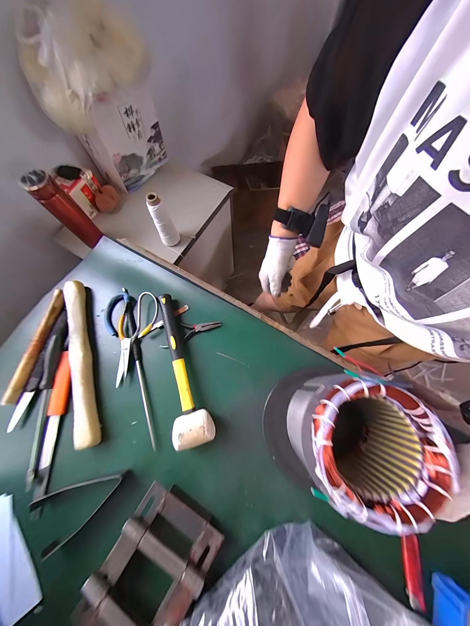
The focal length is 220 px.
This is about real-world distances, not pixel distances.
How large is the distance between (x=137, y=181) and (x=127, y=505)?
3.004 ft

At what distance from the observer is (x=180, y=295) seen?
1.552 ft

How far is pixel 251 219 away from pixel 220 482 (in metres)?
1.36

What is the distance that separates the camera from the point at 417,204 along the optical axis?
164mm

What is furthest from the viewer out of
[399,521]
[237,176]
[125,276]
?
[237,176]

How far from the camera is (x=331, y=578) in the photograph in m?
0.24

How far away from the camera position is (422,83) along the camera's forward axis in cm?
14.7

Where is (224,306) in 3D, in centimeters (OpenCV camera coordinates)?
(-2.2, -1.3, 45.8)

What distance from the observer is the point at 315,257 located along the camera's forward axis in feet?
1.86

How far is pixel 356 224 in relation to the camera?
24.4cm

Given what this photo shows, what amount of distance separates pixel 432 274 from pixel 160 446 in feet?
1.48

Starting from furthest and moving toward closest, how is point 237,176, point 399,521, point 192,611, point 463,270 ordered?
1. point 237,176
2. point 192,611
3. point 399,521
4. point 463,270

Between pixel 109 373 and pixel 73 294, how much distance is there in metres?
0.18

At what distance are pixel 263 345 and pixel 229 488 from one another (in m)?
0.25

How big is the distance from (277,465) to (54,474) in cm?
39.4

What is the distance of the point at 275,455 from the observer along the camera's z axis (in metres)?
0.38

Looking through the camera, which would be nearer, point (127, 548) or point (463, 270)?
point (463, 270)

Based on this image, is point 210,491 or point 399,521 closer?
point 399,521

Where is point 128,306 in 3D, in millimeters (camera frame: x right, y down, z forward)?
(-228, -14, 462)

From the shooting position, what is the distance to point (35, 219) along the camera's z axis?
0.76m

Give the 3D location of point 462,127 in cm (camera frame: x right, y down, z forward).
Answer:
(14.0, -11.4, 13.3)

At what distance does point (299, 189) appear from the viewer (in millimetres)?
350

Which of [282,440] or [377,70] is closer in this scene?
[377,70]
